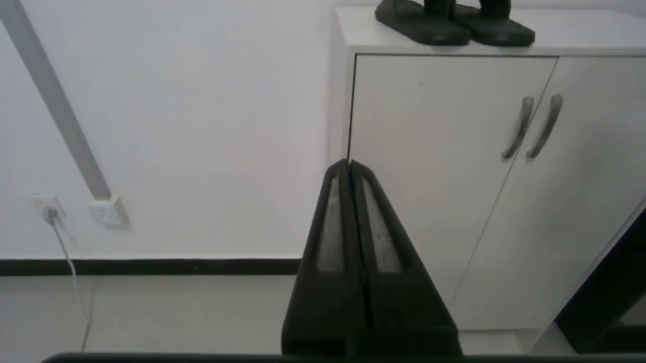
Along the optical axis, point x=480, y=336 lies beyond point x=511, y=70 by 0.49m.
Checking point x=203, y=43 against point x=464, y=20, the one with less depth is point x=464, y=20.
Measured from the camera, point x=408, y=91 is 0.38m away.
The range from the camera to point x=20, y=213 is 0.82m.
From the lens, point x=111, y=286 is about 0.93m away.
